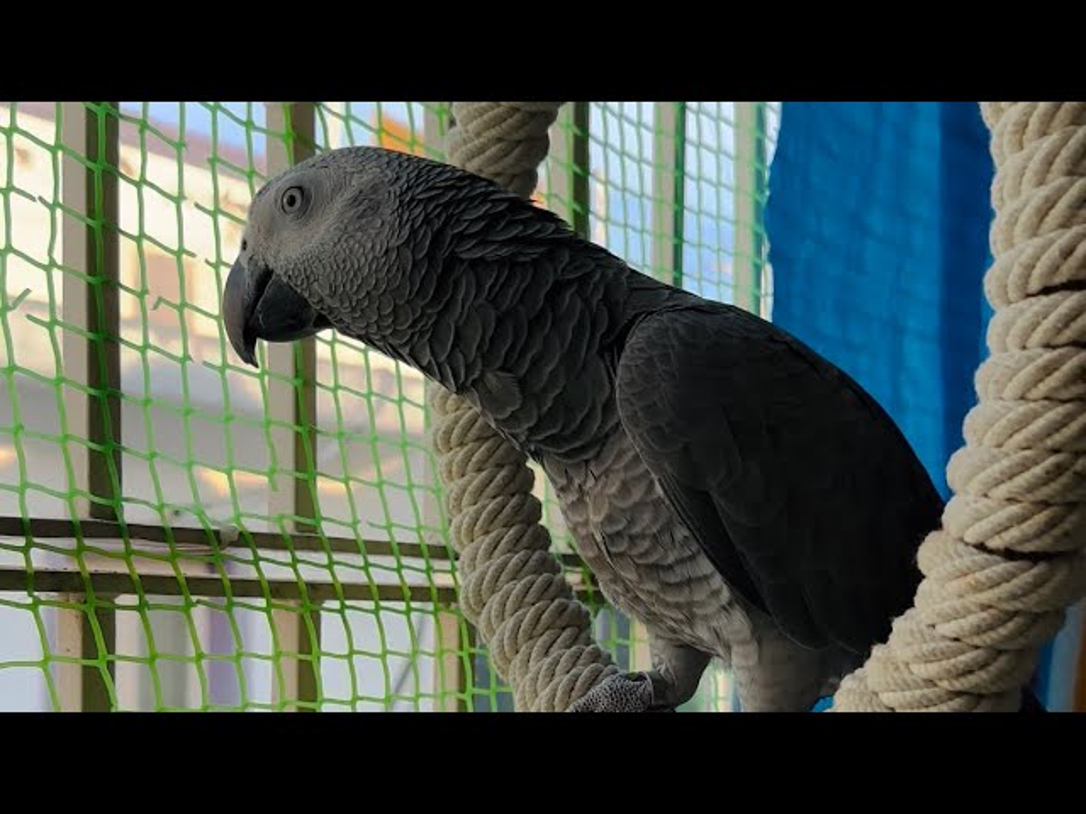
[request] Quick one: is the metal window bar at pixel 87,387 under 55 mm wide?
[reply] yep
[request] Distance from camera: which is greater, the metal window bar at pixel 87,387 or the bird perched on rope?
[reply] metal window bar
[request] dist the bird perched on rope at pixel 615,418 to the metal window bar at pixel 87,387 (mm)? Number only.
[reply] 302
